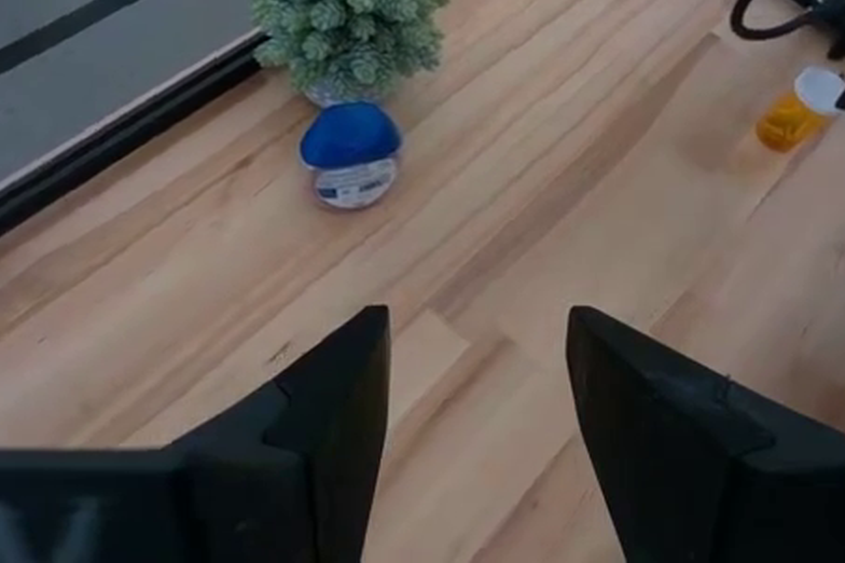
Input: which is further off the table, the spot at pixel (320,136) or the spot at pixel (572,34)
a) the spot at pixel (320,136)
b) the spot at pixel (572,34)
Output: a)
